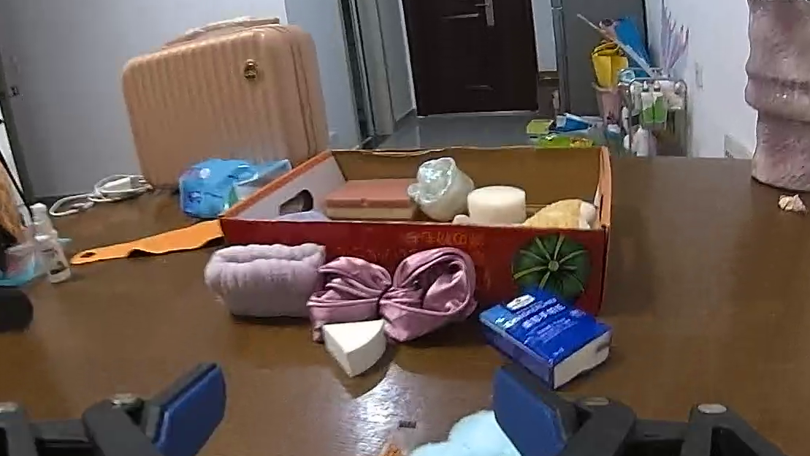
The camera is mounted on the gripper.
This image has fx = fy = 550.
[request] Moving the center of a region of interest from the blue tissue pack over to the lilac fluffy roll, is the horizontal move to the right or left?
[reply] left
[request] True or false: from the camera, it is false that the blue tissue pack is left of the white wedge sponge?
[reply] true
